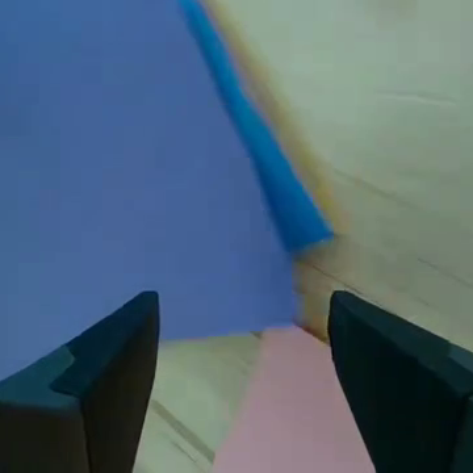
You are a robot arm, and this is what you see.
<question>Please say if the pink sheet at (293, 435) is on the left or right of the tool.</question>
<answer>Right.</answer>
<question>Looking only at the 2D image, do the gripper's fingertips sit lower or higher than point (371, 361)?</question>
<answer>Higher.</answer>
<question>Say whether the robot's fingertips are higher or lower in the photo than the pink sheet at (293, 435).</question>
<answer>Higher.</answer>
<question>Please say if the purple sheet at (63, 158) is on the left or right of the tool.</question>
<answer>Left.</answer>
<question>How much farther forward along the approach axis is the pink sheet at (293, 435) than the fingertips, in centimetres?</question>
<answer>2.2 cm.</answer>
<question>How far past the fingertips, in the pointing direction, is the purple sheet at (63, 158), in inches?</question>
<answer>3.4 in.</answer>
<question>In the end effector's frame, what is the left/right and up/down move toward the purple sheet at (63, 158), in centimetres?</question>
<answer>7.3 cm left and 2.4 cm up.</answer>
